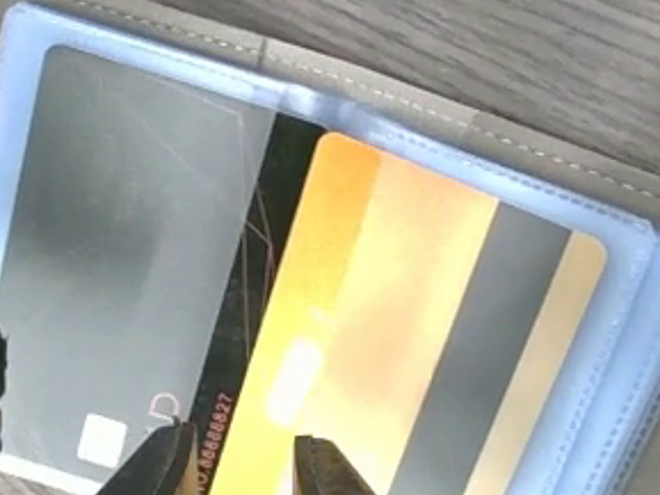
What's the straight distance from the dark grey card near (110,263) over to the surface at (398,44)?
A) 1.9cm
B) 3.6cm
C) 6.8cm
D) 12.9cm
C) 6.8cm

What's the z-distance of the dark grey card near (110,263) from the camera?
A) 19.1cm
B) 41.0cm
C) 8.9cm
A) 19.1cm

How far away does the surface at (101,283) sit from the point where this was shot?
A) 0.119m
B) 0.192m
B) 0.192m

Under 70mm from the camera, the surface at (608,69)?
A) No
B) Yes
A) No

